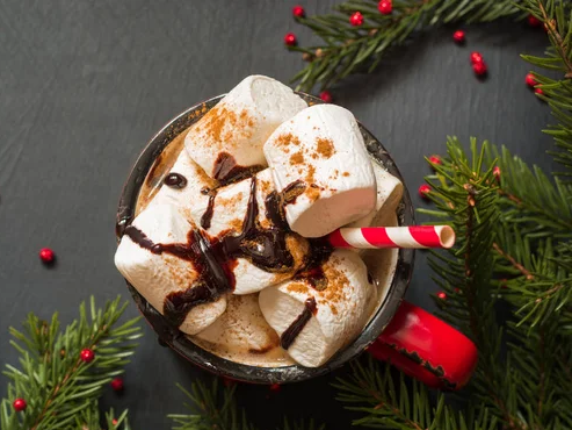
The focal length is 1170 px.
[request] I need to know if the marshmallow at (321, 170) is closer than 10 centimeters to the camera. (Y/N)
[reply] N
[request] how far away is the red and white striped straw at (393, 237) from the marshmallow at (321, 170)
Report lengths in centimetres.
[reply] 2.8 centimeters
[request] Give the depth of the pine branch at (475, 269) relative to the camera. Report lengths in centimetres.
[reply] 34.4 centimeters
